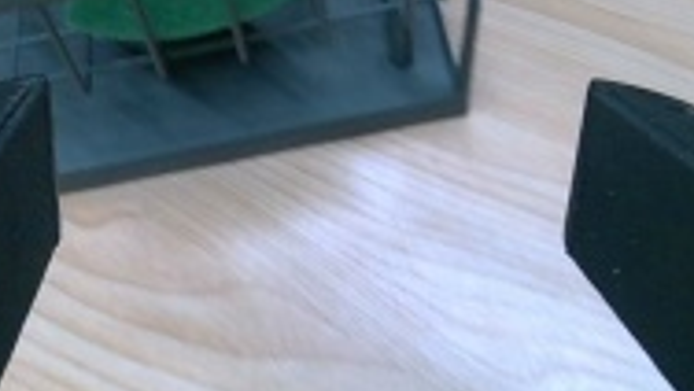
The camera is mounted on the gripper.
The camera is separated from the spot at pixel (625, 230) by 95 mm.
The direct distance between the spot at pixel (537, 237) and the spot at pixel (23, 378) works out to 173 mm.
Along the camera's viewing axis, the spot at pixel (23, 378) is 258 mm out.
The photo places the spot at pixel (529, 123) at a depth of 296 mm.
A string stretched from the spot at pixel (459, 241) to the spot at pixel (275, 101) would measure 82 mm.
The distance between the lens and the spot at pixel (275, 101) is 293 mm.
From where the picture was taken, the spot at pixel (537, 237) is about 273 mm away.
